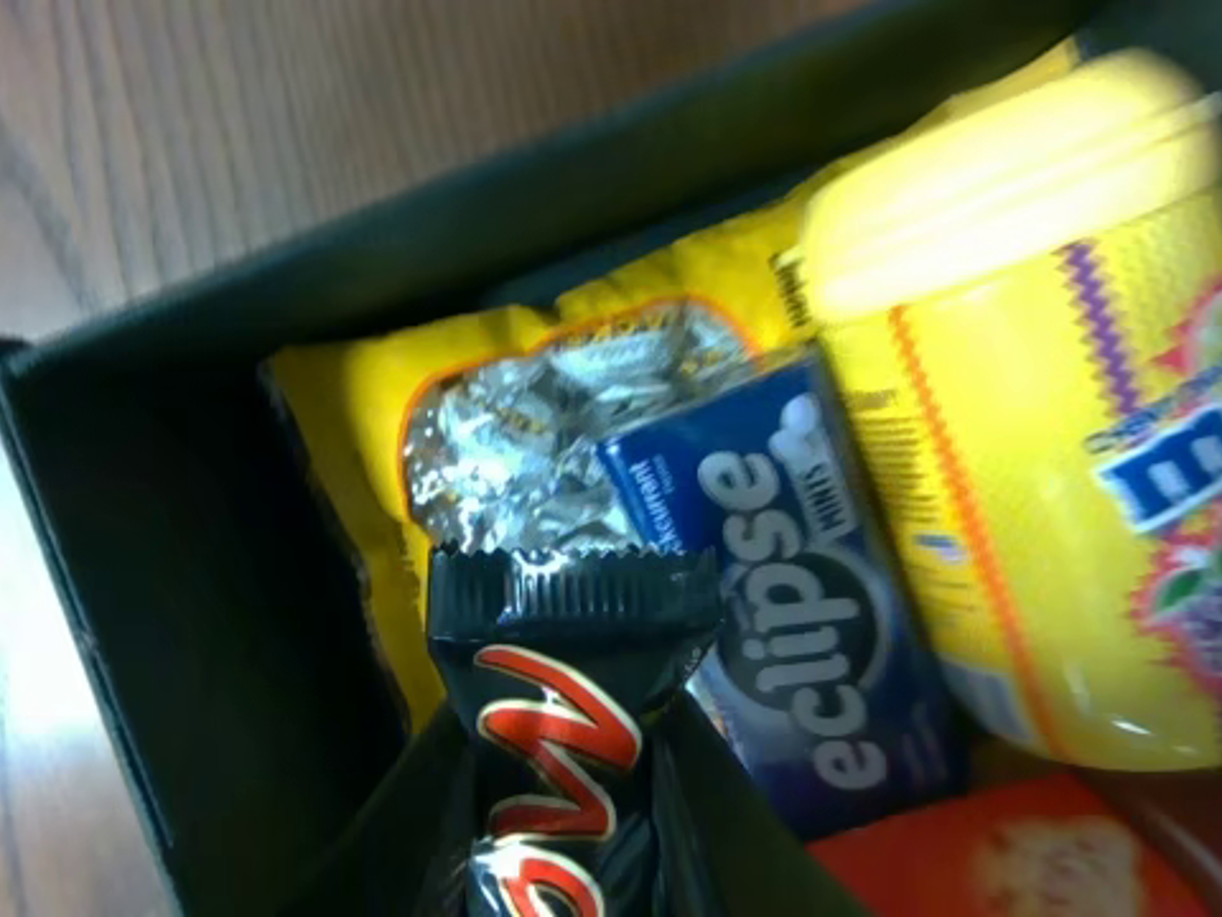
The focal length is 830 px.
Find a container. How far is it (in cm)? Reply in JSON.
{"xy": [1037, 281], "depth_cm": 10.1}
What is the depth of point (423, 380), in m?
0.16
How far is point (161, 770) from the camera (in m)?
0.12
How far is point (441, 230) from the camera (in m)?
0.12
